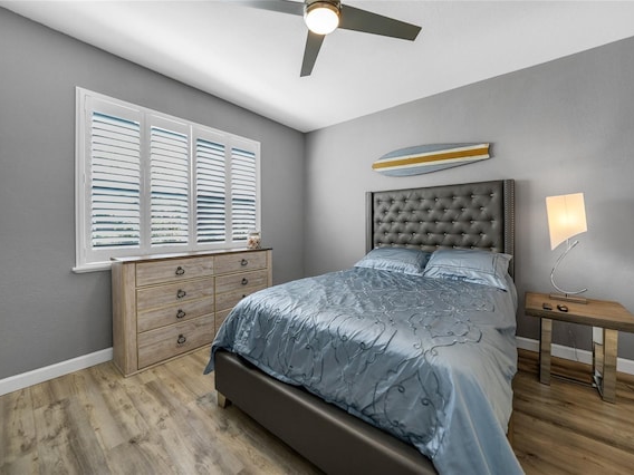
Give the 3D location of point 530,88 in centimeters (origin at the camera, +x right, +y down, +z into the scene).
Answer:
(195, -135, 238)

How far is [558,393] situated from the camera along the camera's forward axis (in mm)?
1793

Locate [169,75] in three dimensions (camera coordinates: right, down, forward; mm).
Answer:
(-1432, -1583, 2699)

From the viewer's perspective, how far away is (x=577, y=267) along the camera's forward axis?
7.25ft

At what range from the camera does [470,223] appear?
8.68 feet

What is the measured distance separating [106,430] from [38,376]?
0.97m

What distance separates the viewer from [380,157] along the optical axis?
3384mm

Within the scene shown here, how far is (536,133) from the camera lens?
7.78ft

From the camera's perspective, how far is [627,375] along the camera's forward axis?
1.99 m

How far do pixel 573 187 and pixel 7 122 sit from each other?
432cm

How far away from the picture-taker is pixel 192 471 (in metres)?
1.32

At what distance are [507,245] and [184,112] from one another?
342cm

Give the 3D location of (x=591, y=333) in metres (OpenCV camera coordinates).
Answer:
(2.28, 0.80, 2.17)

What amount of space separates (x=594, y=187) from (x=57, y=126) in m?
4.25

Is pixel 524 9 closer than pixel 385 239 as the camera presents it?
Yes

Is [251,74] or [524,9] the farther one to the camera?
[251,74]

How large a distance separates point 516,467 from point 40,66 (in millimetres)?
3566

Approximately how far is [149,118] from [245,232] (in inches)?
60.4

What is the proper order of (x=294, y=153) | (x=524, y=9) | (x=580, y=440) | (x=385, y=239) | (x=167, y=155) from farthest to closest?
(x=294, y=153) > (x=385, y=239) > (x=167, y=155) > (x=524, y=9) > (x=580, y=440)

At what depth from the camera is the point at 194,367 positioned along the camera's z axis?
230 centimetres

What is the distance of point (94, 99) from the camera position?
2.30 m

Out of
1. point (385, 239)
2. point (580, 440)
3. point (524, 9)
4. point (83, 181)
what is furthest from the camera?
point (385, 239)

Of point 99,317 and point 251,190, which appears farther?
point 251,190
